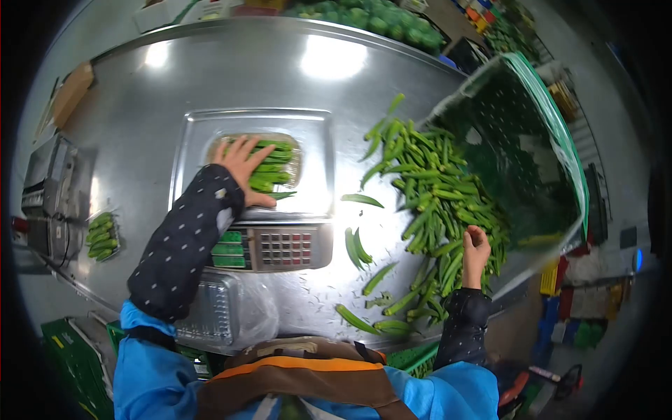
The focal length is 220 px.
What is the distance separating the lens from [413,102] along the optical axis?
675 millimetres

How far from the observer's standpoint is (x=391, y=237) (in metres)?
0.559

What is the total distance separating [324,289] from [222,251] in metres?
0.252

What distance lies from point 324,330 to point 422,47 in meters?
2.031

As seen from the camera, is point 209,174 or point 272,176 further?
point 272,176

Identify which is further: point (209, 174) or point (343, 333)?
point (343, 333)

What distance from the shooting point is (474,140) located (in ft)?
2.360

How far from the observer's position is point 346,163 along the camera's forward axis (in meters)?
0.565

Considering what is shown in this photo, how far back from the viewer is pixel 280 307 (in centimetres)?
46.4

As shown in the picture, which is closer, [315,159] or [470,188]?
[315,159]

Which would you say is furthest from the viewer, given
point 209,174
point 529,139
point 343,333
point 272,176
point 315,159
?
point 529,139

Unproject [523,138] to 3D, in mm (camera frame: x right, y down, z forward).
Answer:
(757, -274, 602)

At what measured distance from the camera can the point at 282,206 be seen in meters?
0.391

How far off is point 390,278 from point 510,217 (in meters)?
0.637

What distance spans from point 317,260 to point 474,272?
336 millimetres

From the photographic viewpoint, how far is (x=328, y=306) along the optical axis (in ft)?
1.568

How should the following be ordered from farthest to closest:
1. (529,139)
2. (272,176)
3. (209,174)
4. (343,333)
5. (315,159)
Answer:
(529,139), (343,333), (315,159), (272,176), (209,174)

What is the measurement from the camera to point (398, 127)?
604 millimetres

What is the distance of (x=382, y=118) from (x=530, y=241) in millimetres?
775

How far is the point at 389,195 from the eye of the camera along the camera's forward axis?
0.580 metres

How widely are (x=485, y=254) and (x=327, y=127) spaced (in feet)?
1.414

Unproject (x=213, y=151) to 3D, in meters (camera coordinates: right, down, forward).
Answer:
(-0.237, -0.103, 0.351)

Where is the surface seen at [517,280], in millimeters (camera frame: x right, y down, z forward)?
(563, 236, 469)
